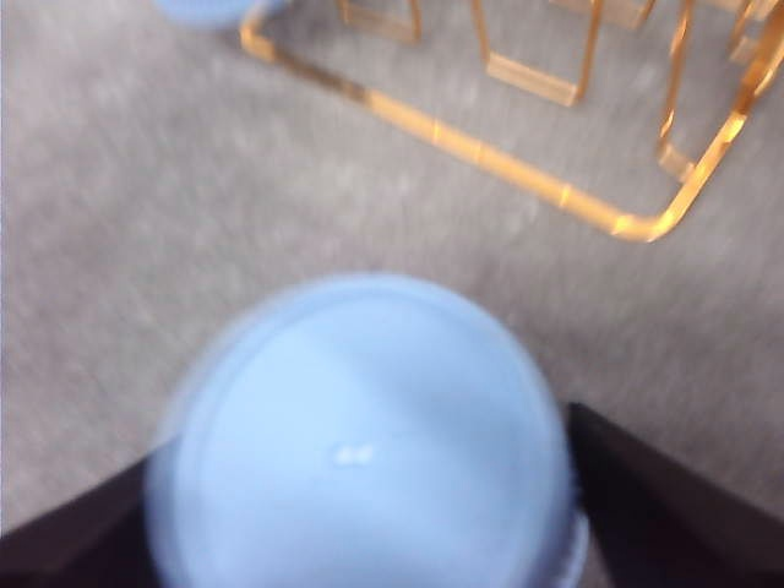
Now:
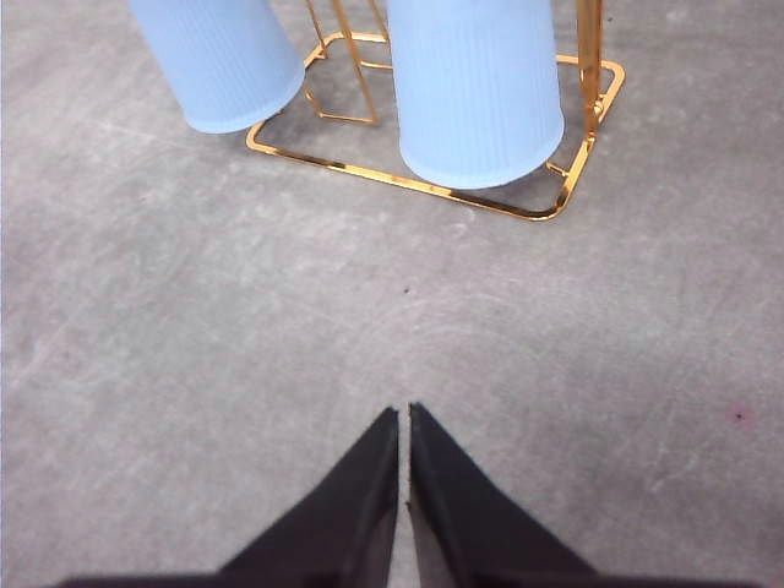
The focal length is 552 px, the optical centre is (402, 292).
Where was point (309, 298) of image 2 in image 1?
[282, 286]
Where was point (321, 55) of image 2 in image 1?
out of view
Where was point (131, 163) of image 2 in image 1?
[90, 38]
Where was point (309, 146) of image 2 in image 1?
[323, 50]
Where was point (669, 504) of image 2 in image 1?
out of view
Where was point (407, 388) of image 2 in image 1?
hidden
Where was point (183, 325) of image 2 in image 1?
[109, 289]
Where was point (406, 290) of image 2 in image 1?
hidden
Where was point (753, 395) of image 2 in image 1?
out of view
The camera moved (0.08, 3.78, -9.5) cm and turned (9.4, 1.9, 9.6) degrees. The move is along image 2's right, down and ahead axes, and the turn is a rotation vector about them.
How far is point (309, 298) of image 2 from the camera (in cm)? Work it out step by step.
Match in image 1: (282, 286)
Lens distortion: small
Without the rotation = (282, 286) rotated by (-9.4, -1.9, -9.6) degrees = (269, 399)
Shift in y = 399 - 298 = 101 px
Pixels from centre = 399 - 292 = 107 px
Depth = (focal length * move down - pixels from centre * move ahead) / shift = (552 * 3.78 - 107 * (-9.5)) / 101 = (2086.56 - (-1016.5)) / 101 = 3103.06 / 101 = 30.7 cm
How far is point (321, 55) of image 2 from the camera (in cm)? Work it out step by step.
Match in image 1: out of view, so can't triangulate
Depth by eye ≈ 42.5 cm
